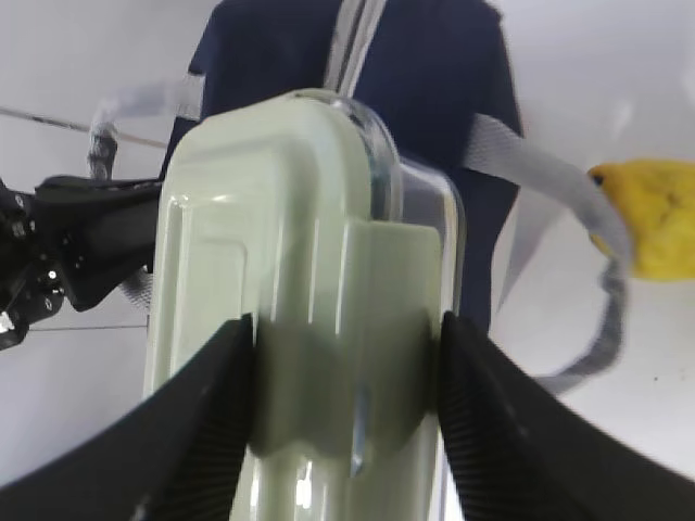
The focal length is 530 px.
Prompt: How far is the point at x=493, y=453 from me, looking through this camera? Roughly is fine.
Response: Approx. 8 cm

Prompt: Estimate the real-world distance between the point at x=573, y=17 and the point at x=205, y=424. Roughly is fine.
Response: Approx. 40 cm

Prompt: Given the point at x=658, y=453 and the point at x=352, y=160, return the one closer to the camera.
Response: The point at x=352, y=160

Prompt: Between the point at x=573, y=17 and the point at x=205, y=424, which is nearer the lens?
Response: The point at x=205, y=424

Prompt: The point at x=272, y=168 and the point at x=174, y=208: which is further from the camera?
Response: The point at x=174, y=208

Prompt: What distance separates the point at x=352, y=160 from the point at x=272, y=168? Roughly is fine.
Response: Approx. 2 cm

